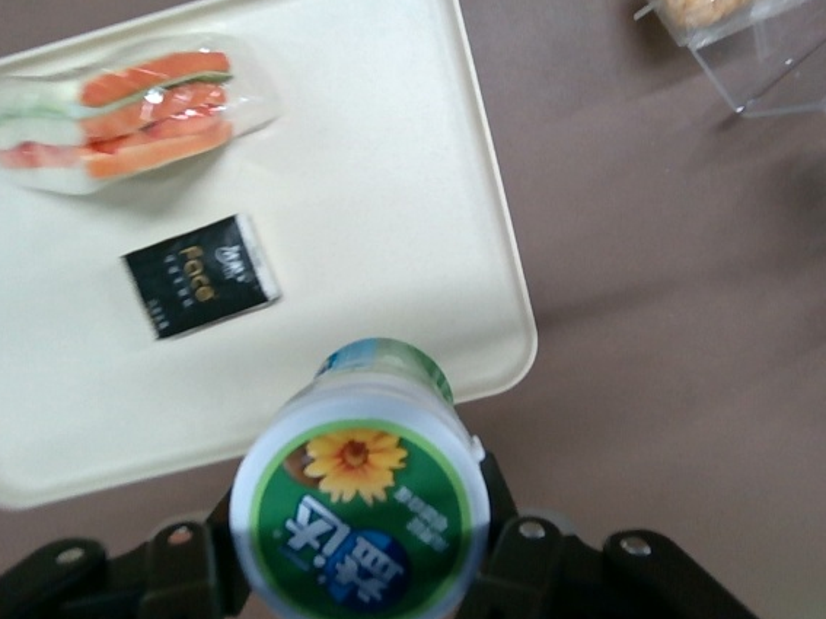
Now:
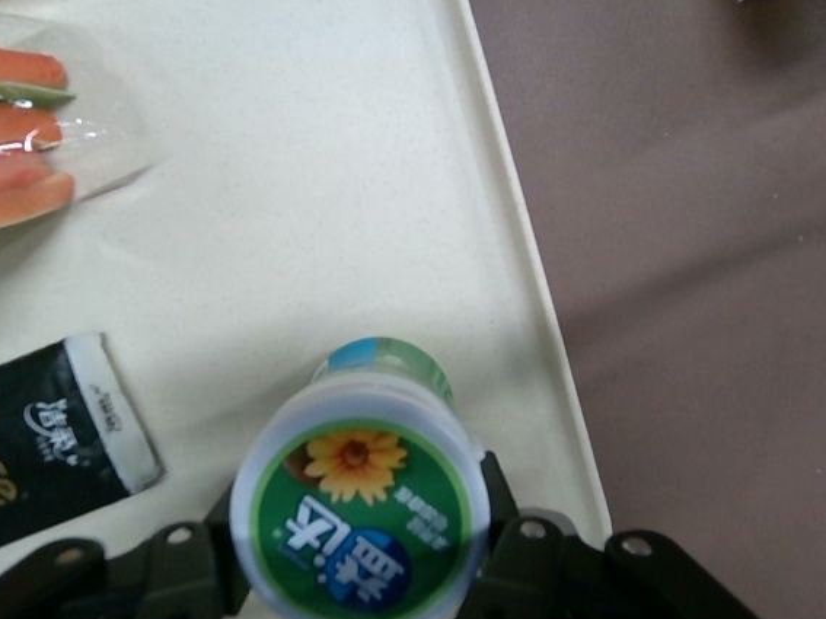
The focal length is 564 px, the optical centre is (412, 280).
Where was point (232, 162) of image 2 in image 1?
[323, 116]
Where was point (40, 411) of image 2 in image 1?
[223, 252]
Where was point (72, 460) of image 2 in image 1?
[240, 279]
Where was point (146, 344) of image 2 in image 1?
[272, 222]
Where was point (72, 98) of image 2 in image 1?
[232, 77]
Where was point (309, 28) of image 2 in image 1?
[369, 36]
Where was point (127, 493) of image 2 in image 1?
[266, 299]
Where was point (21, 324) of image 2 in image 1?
[203, 208]
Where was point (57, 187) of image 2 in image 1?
[223, 130]
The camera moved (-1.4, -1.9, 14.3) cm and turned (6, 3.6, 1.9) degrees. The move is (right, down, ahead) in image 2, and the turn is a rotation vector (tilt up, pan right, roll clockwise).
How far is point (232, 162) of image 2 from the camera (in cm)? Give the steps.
Same point in image 1: (323, 116)
Lens distortion: small
Corrected for the turn = (323, 116) rotated by (-6, -3.6, -1.9) degrees = (284, 180)
Shift in x = 284 - 232 = 52 px
Pixels from centre = 284 - 412 = -128 px
Depth = (focal length * move right - pixels from centre * move ahead) / shift = (564 * (-1.4) - (-128) * 14.3) / 52 = (-789.6 - (-1830.4)) / 52 = 1040.8 / 52 = 20.0 cm
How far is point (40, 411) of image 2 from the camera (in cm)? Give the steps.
Same point in image 1: (223, 252)
Lens distortion: small
Corrected for the turn = (223, 252) rotated by (-6, -3.6, -1.9) degrees = (183, 318)
Shift in x = 183 - 40 = 143 px
Pixels from centre = 183 - 412 = -229 px
Depth = (focal length * move right - pixels from centre * move ahead) / shift = (564 * (-1.4) - (-229) * 14.3) / 143 = (-789.6 - (-3274.7)) / 143 = 2485.1 / 143 = 17.4 cm
